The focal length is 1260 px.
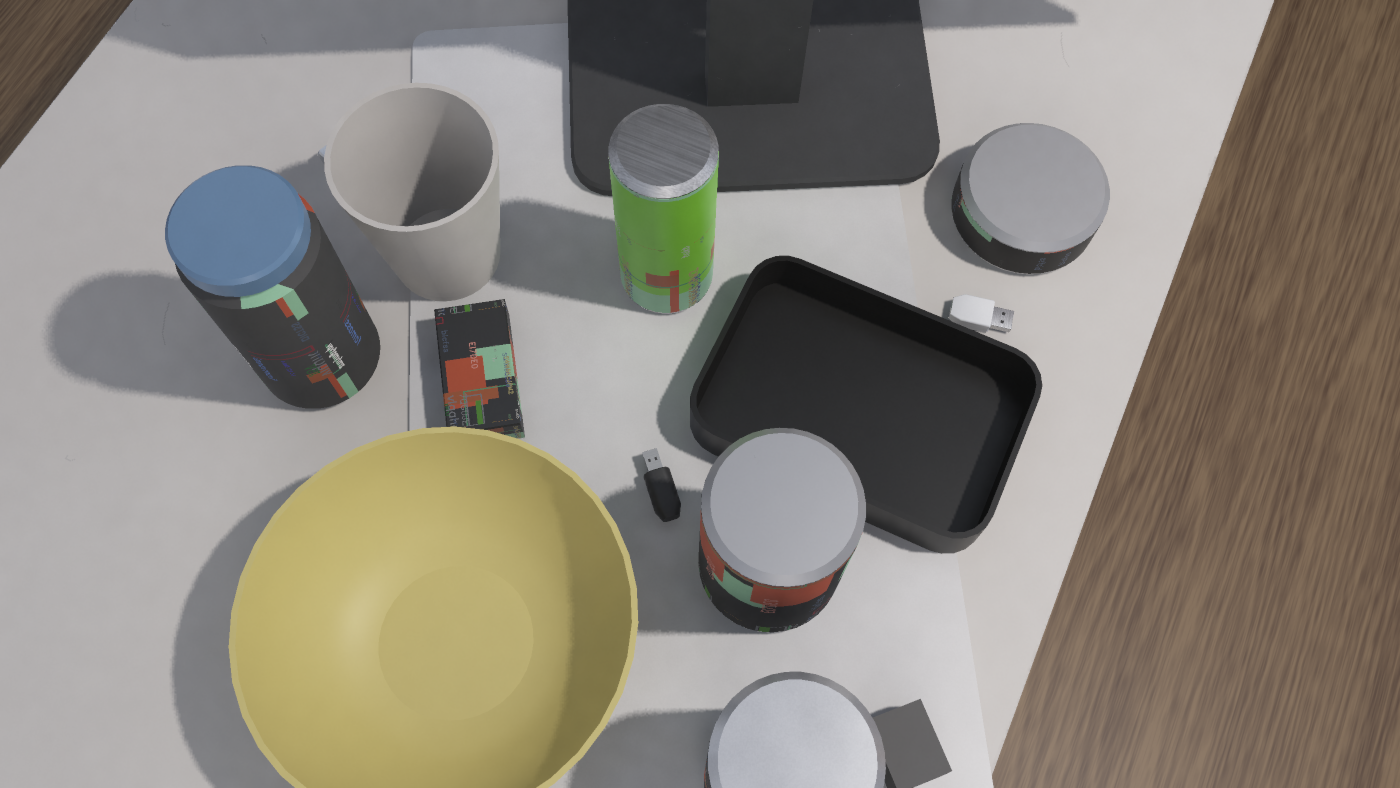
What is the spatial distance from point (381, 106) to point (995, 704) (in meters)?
0.439

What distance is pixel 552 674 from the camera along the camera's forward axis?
0.632 meters

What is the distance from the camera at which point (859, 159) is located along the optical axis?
745 millimetres

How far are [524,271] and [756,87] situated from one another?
17.4 cm

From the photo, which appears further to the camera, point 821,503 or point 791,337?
point 791,337

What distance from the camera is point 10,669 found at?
63.9 cm

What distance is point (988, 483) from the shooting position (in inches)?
26.69

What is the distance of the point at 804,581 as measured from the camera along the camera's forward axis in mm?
551

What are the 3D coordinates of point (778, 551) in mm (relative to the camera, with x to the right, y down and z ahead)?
(34, 69, 552)

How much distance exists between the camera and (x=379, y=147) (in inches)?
26.45

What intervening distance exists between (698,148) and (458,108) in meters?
0.139

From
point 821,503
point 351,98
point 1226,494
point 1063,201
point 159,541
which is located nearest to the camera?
point 821,503

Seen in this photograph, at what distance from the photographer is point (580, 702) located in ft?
1.991

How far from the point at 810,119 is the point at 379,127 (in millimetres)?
253

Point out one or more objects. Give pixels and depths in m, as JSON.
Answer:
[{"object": "bowl", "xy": [434, 618], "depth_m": 0.646}, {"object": "can", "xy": [1029, 198], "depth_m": 0.710}]

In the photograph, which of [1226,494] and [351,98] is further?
[1226,494]

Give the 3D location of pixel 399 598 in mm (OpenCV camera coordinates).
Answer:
(-155, 105, 649)

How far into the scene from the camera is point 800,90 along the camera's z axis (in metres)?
0.762
